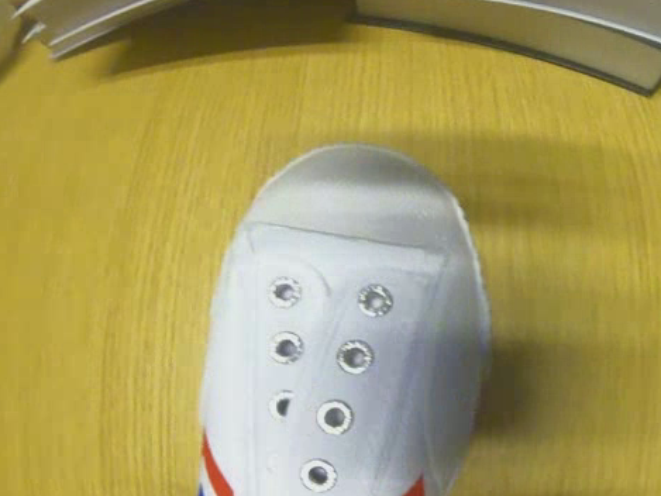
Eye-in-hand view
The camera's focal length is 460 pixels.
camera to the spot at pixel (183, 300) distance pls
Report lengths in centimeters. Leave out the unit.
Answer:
18.7
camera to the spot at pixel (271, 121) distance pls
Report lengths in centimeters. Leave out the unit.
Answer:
20.9
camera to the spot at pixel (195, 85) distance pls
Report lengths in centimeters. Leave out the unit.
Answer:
22.9
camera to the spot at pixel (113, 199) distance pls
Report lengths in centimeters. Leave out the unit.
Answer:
21.5
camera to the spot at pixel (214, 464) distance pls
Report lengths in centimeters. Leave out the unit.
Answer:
11.4
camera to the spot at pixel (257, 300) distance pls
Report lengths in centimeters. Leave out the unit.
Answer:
12.2
